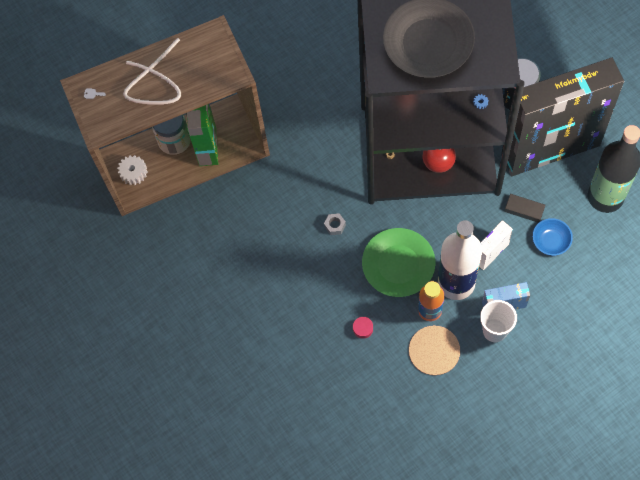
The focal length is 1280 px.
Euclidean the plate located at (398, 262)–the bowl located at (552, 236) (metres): 0.32
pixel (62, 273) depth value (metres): 2.65
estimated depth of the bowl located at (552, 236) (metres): 2.62
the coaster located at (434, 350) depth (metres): 2.55
